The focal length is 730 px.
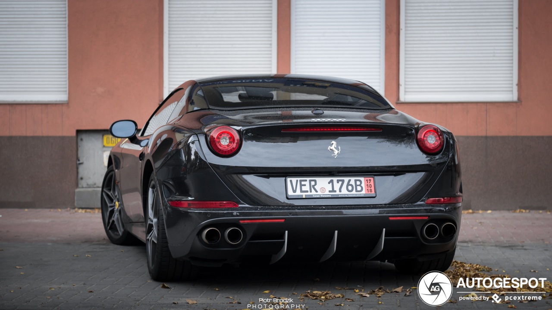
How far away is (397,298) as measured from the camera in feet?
14.8

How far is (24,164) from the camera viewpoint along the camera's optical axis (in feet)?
36.8

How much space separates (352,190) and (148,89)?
7.22 meters

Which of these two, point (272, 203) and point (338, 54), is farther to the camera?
point (338, 54)

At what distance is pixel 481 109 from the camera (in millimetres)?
10867

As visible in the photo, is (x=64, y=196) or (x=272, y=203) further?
(x=64, y=196)

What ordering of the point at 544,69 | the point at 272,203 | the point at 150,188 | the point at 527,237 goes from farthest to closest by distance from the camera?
the point at 544,69 > the point at 527,237 > the point at 150,188 > the point at 272,203

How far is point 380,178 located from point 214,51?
7233 millimetres

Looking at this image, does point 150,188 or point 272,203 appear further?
point 150,188

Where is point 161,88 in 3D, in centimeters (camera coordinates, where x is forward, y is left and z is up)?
(1122, 175, 102)

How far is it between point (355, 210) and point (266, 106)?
102cm

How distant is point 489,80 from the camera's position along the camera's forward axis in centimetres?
1102

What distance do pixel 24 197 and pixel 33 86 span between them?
5.63 ft

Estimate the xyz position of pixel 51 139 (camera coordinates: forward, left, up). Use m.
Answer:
(11.16, 3.41, 0.24)

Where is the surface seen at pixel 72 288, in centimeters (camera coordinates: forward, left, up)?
(491, 136, -90)

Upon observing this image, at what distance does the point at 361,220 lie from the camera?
14.4 feet

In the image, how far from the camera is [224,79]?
5453 mm

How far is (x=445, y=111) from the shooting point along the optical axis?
35.7 ft

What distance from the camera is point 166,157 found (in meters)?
4.76

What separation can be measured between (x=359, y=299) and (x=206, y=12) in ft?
25.1

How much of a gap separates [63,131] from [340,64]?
433 cm

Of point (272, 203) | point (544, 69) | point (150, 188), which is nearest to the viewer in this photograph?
point (272, 203)

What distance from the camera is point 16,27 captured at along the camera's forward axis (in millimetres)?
11406
